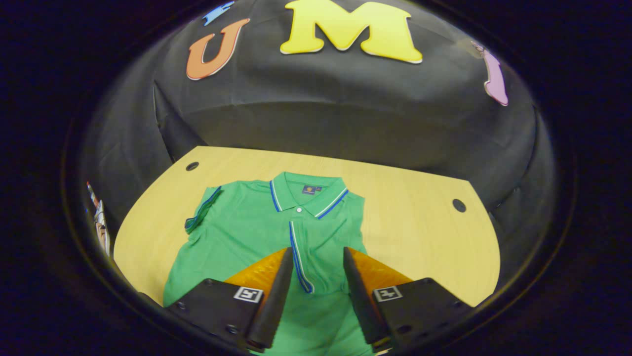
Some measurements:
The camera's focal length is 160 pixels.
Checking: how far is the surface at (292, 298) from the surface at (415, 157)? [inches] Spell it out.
nineteen inches
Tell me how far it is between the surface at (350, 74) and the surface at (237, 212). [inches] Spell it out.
seventeen inches
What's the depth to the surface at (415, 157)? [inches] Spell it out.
sixteen inches
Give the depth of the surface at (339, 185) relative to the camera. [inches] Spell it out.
fifteen inches
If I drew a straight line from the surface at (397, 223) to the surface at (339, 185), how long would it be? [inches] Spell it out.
six inches
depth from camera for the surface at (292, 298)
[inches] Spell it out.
seven inches
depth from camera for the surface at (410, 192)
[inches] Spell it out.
fourteen inches
